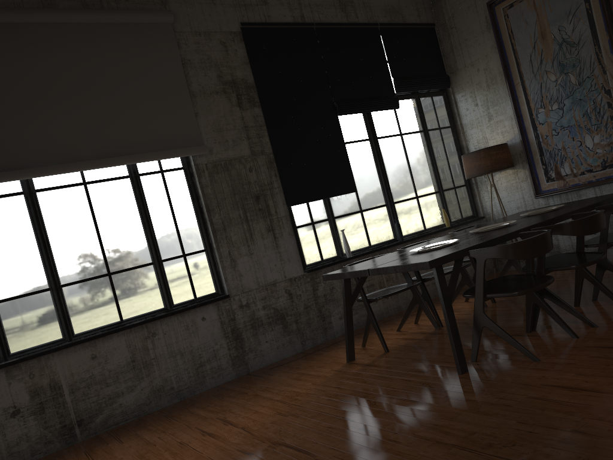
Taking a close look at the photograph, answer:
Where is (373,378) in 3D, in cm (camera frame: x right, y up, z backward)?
(63, -124, -502)

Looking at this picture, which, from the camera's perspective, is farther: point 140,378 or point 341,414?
point 140,378

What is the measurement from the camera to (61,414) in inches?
212

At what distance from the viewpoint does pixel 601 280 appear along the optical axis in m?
5.63

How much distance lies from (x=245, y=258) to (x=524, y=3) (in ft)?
18.0

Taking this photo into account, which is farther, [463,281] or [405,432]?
[463,281]

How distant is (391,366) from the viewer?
5225 mm

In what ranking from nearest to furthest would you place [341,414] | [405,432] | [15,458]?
[405,432] < [341,414] < [15,458]

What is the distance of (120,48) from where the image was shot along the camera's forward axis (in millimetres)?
6076

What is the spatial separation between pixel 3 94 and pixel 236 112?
8.58 feet

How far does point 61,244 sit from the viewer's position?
18.6ft

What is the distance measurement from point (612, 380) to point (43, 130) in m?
5.63

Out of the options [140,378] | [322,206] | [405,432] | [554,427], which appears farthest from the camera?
[322,206]

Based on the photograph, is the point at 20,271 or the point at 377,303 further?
the point at 377,303

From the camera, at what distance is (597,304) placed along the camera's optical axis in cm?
553

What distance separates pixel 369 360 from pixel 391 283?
2399 millimetres

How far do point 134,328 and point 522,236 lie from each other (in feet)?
13.6

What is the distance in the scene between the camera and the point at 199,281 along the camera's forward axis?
6428 millimetres

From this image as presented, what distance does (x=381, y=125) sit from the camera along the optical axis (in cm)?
829

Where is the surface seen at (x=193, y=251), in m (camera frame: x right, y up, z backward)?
(-1.37, -0.06, -6.42)

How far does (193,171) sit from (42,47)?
2047mm

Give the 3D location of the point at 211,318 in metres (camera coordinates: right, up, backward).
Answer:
(-1.13, -0.86, -6.34)

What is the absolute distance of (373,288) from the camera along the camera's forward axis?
7.71 metres
